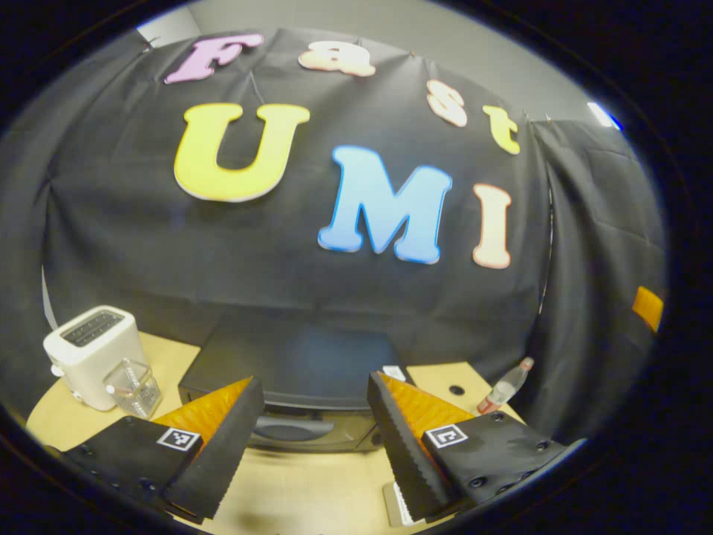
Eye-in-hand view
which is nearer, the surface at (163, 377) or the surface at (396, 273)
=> the surface at (163, 377)
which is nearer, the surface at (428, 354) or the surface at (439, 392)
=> the surface at (439, 392)
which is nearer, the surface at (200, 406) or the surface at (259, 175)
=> the surface at (200, 406)
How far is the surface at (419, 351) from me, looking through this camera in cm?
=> 73.2 cm
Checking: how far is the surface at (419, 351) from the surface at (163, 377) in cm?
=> 74.1 cm
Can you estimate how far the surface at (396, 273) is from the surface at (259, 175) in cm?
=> 43.7 cm
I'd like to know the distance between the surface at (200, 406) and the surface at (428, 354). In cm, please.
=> 78.5 cm
